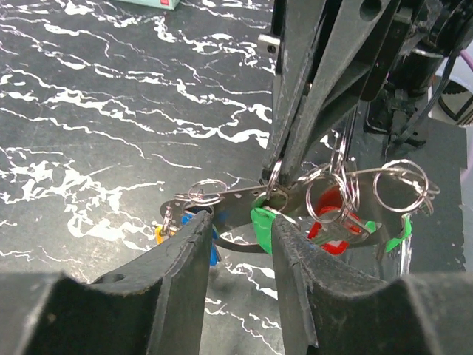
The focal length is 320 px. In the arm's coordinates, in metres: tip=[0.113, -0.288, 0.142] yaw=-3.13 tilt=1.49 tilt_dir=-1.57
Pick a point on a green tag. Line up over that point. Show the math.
Green tag: pixel (263, 217)
Where the gripper would land: (238, 231)
Offset right in the image ≈ 0.011 m
Offset up in the image ≈ 0.003 m
Image right, in the arm's axes = (cos(yaw), sin(yaw)) = (cos(-3.13), sin(-3.13)) = (-1.000, -0.012)
Image up, in the arm's axes = (-sin(yaw), cos(yaw)) = (0.012, -1.000)
Move = offset right · image right + offset up · image up = 0.011 · (-1.000, -0.012) + 0.003 · (0.012, -1.000) = (-0.011, -0.003) m
Goal = tip + move = (0.113, -0.288) + (-0.011, -0.003) = (0.102, -0.291) m
Length of the move = √((-0.011)² + (-0.003)²) = 0.011 m
Already lined up (within 0.02 m)? 0.011 < 0.02, so yes
